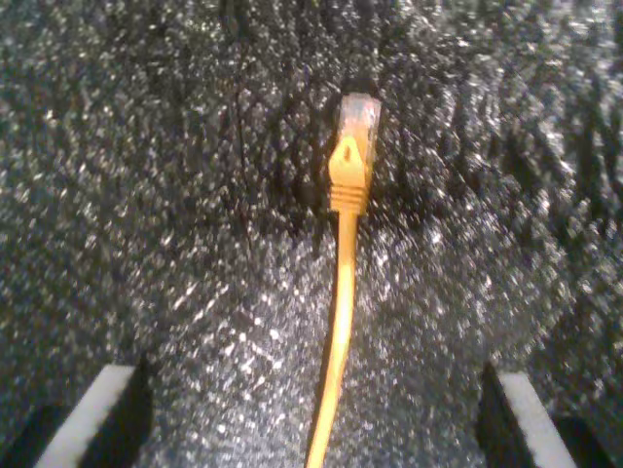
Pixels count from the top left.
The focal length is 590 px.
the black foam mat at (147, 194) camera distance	0.198 meters.
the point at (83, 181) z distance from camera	0.195 meters.
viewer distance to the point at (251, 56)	0.184 meters.
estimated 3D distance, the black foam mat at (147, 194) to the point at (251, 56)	0.057 meters.
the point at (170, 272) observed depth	0.209 meters.
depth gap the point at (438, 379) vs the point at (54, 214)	0.034 meters.
